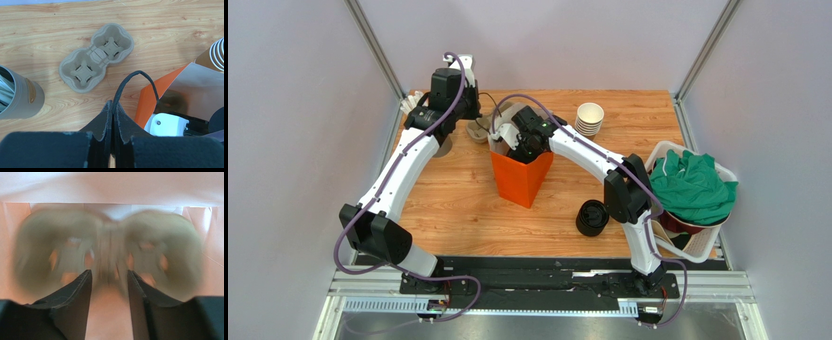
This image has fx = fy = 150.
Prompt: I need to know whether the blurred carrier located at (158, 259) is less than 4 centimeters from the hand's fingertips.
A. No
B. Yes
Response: A

